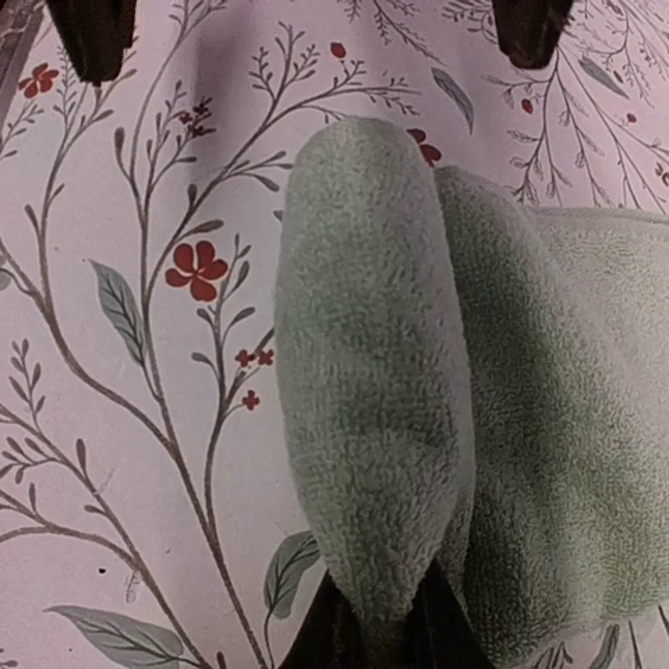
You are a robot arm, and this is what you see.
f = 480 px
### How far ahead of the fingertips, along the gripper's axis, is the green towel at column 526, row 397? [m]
0.039 m

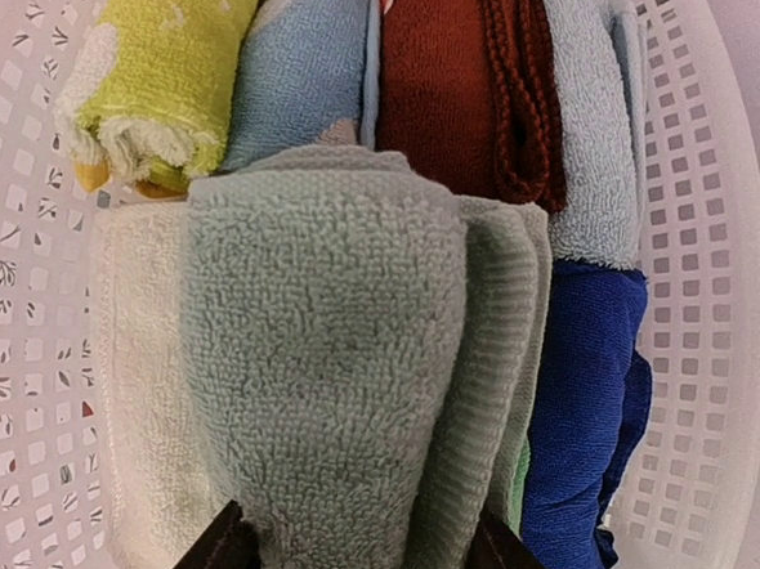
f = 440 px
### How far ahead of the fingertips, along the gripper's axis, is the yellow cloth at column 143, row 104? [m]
0.041 m

